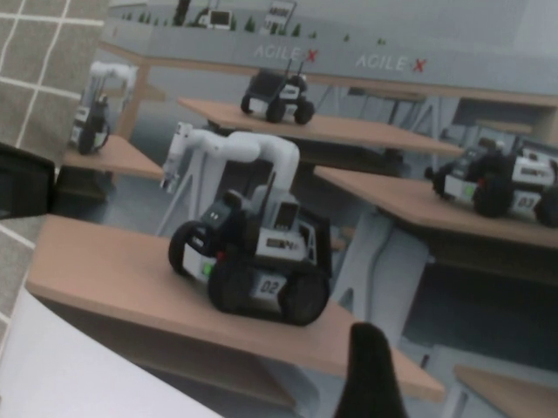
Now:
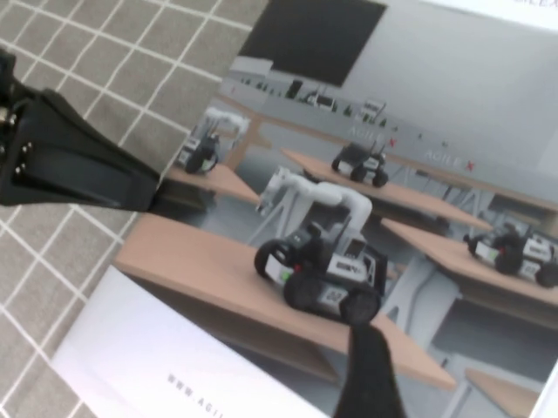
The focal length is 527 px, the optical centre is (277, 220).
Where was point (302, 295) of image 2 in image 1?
[231, 292]
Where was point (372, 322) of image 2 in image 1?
[323, 316]
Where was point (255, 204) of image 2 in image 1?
[159, 179]
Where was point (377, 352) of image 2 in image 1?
on the gripper
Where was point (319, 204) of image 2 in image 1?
[234, 163]
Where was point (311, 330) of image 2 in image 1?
[248, 337]
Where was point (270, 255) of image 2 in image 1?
[186, 245]
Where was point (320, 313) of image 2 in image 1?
[256, 314]
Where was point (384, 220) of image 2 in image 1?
[317, 169]
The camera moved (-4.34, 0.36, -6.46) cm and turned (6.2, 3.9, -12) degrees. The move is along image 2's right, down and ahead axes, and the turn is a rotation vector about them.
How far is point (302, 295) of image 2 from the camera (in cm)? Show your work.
Match in image 1: (231, 292)
Lens distortion: small
Corrected for the turn = (231, 292) rotated by (-6.2, -3.9, 12) degrees = (173, 336)
Parallax in x = 173 - 302 = -129 px
Pixels from centre = 173 - 277 = -104 px
Depth = (focal length × move right - pixels from centre × move ahead) / parallax = (527 × (-4.34) - (-104) × (-6.46)) / (-129) = (-2287.18 - 671.84) / (-129) = -2959.02 / (-129) = 22.9 cm
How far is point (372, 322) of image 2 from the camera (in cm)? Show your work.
Match in image 1: (323, 316)
Lens distortion: small
Corrected for the turn = (323, 316) rotated by (-6.2, -3.9, 12) degrees = (260, 380)
Parallax in x = 260 - 372 = -112 px
Pixels from centre = 260 - 277 = -17 px
Depth = (focal length × move right - pixels from centre × move ahead) / parallax = (527 × (-4.34) - (-17) × (-6.46)) / (-112) = (-2287.18 - 109.82) / (-112) = -2397 / (-112) = 21.4 cm
